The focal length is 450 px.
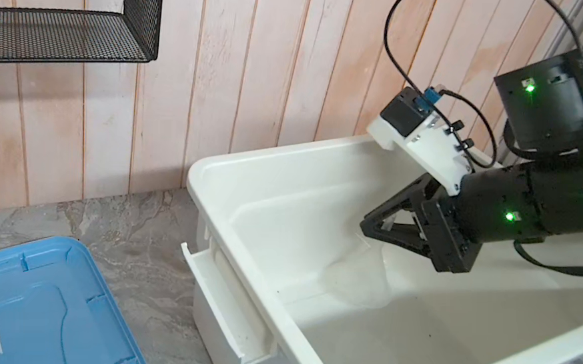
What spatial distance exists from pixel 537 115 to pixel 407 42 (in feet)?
1.148

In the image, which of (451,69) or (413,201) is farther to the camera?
(451,69)

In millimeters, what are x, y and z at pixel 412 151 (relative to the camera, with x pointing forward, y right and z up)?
(448, 99, 27)

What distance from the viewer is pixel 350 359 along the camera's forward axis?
0.503 meters

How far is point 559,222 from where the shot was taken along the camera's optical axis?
1.364 feet

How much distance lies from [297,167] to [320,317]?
16.8 centimetres

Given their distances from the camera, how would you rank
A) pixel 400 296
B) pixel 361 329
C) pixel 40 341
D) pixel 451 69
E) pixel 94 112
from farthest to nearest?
pixel 451 69, pixel 400 296, pixel 361 329, pixel 94 112, pixel 40 341

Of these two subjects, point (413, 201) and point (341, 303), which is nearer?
point (413, 201)

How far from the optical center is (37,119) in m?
0.468

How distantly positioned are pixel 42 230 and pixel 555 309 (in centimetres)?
52.3

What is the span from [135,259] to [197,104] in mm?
204

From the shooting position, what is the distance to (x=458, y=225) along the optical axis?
17.90 inches

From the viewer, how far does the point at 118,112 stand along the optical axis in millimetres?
521

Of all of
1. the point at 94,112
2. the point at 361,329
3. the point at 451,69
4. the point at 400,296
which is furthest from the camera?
the point at 451,69

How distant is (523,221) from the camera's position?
42.8 centimetres

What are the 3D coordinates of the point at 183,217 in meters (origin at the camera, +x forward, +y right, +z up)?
(0.586, -0.146, -0.045)

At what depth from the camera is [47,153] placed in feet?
1.626

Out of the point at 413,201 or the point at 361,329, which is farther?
the point at 361,329

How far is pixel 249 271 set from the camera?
31.2 centimetres

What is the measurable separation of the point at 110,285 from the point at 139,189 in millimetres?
160

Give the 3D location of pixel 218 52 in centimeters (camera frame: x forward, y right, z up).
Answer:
(55.5, -9.4, 15.3)

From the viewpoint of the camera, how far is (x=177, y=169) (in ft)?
2.019

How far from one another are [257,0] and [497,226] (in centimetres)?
33.1
